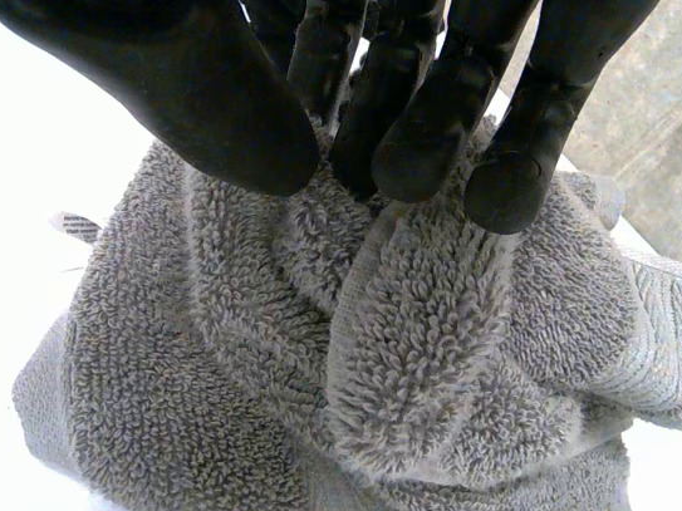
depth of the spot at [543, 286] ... 12.8 cm
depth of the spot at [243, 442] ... 13.2 cm
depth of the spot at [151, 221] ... 13.3 cm
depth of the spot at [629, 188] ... 63.0 cm
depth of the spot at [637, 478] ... 33.9 cm
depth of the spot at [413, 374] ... 11.3 cm
